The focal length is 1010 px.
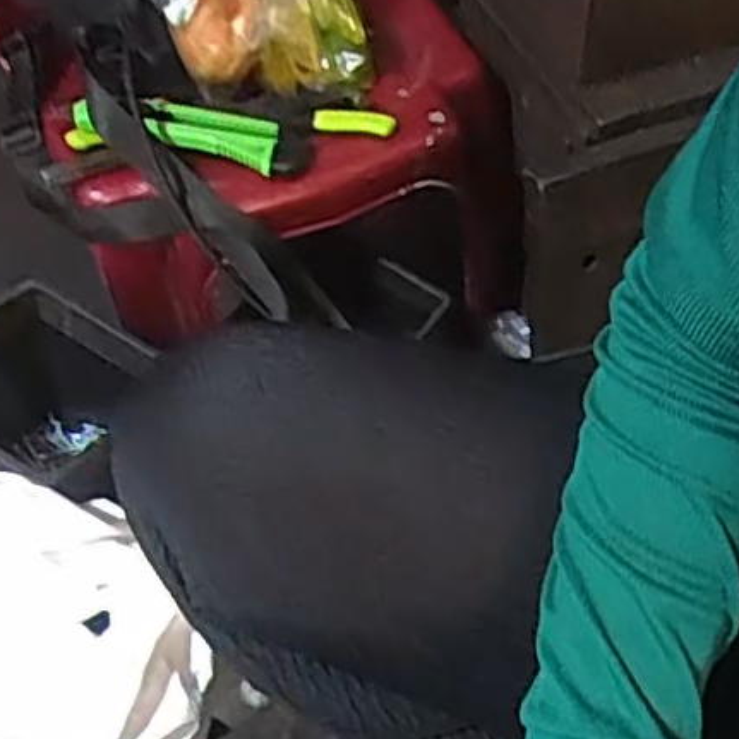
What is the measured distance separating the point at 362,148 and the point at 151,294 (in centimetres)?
18.3

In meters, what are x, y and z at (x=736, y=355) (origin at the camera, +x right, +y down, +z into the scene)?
(0.130, -0.005, 0.347)

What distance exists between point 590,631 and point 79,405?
466 millimetres

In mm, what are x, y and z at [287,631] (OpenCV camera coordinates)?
(-38, 122, 465)

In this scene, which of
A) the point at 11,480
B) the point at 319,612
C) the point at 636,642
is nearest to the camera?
the point at 636,642

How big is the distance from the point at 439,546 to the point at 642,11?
44.2 cm

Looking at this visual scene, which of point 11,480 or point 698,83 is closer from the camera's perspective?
point 11,480

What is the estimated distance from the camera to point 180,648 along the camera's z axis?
0.567 meters

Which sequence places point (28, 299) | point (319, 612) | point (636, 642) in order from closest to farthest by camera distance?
point (636, 642) < point (319, 612) < point (28, 299)

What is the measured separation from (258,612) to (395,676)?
7.2 cm

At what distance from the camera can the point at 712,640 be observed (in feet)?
1.214

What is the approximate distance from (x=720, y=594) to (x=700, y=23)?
48.3cm

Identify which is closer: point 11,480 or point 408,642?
point 408,642

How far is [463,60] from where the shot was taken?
2.666ft

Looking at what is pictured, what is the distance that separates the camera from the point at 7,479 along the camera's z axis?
581 millimetres

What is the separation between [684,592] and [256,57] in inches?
20.03

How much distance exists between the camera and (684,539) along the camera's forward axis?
0.368 metres

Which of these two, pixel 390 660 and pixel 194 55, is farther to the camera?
pixel 194 55

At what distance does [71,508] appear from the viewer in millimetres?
594

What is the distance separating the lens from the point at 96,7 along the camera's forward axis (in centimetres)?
74.7

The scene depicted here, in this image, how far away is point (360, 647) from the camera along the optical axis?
1.518 feet

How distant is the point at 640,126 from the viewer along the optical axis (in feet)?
2.371

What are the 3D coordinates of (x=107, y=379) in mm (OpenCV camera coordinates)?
(-174, 11, 723)
